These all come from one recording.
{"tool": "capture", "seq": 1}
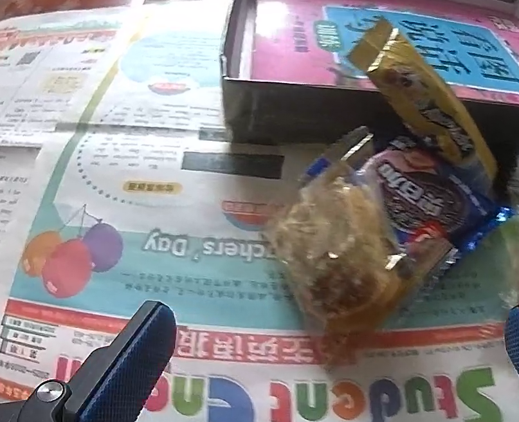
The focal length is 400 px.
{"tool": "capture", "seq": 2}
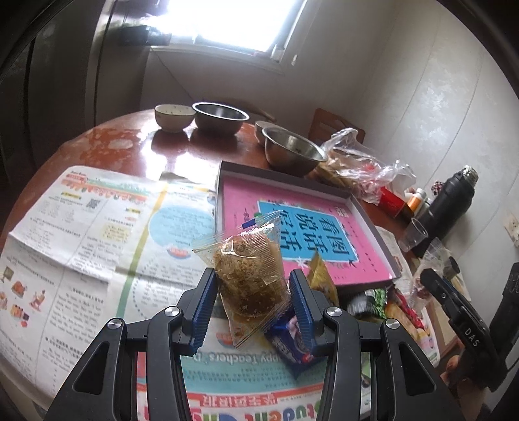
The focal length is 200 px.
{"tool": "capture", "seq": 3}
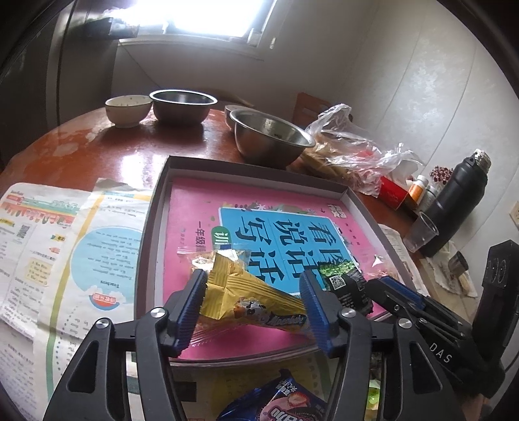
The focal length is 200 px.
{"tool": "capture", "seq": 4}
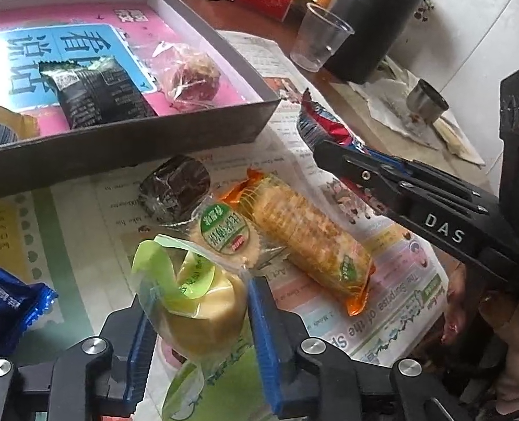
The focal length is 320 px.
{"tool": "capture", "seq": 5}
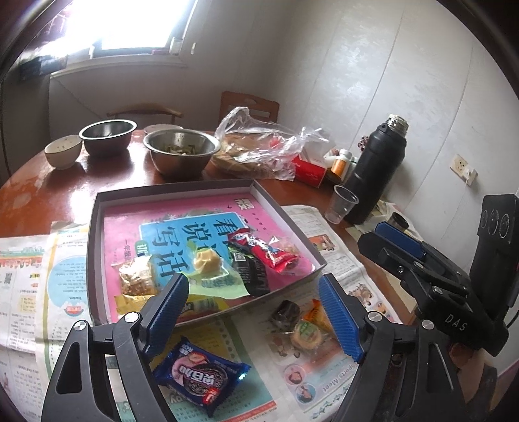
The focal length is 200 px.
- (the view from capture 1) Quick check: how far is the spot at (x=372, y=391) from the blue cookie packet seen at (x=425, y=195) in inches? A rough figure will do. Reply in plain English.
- The estimated distance from the blue cookie packet seen at (x=425, y=195) to the spot at (x=372, y=391) is 3in.
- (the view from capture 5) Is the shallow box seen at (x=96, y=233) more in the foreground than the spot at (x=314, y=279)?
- yes
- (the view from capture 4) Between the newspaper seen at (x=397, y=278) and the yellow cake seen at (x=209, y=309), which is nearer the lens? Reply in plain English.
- Weighing the yellow cake seen at (x=209, y=309) against the newspaper seen at (x=397, y=278) for camera distance, the nearer is the yellow cake.
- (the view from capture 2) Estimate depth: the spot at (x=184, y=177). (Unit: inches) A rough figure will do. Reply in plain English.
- Seen from the camera, the spot at (x=184, y=177) lies at a depth of 13in.
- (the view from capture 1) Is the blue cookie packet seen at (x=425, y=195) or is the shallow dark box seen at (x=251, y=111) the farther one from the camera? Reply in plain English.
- Between the blue cookie packet seen at (x=425, y=195) and the shallow dark box seen at (x=251, y=111), the greater distance from the camera belongs to the shallow dark box.
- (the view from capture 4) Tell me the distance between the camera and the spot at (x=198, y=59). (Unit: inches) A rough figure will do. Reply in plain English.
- The depth of the spot at (x=198, y=59) is 8in.
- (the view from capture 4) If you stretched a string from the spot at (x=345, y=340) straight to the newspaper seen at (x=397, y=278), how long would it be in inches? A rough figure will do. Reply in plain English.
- A string stretched from the spot at (x=345, y=340) to the newspaper seen at (x=397, y=278) would measure 3in.
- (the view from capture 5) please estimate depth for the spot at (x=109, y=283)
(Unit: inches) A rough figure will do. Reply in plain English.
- From the lens, the spot at (x=109, y=283) is about 7in away.
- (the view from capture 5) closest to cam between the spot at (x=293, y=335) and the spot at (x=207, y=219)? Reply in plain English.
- Of the spot at (x=293, y=335) and the spot at (x=207, y=219), the lower depth value goes to the spot at (x=293, y=335).
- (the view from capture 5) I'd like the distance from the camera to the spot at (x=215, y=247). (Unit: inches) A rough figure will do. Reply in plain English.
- The spot at (x=215, y=247) appears at a camera distance of 11in.
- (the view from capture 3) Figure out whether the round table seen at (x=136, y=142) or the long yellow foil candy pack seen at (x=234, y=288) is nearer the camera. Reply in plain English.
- Of the long yellow foil candy pack seen at (x=234, y=288) and the round table seen at (x=136, y=142), the one in front from the camera's view is the long yellow foil candy pack.
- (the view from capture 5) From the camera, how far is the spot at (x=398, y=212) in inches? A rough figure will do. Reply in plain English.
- From the lens, the spot at (x=398, y=212) is about 25in away.
